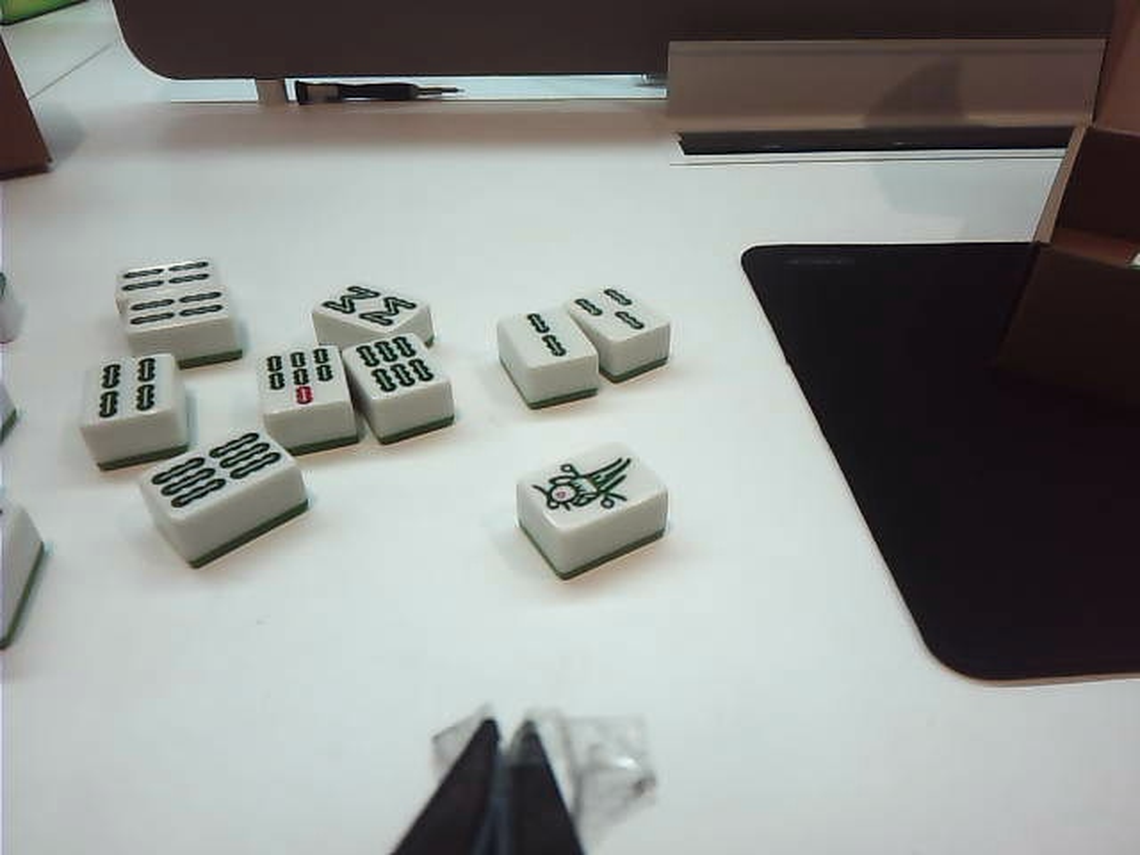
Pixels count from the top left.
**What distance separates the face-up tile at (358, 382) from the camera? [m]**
Its depth is about 0.320 metres.

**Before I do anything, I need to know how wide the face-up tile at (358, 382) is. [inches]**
1.4 inches wide.

